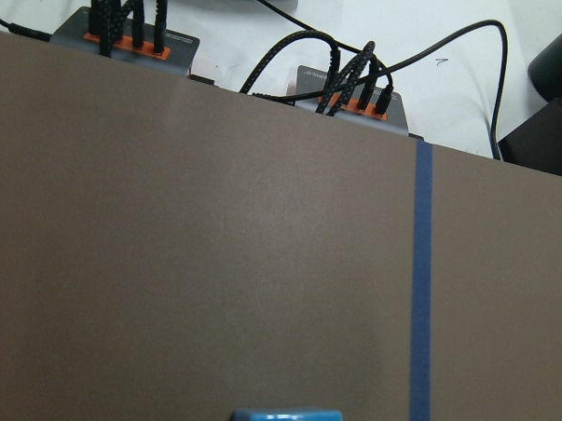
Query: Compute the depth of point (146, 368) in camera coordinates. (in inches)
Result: 6.6 inches.
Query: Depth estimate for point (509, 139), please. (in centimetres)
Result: 39.1 centimetres from the camera.
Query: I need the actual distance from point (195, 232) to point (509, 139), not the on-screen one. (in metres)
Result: Best guess: 0.325 metres.
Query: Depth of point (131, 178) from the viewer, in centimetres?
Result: I'd estimate 19.6 centimetres.
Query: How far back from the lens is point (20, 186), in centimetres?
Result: It's 18.3 centimetres away.
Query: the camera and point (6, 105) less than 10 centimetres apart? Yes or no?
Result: No
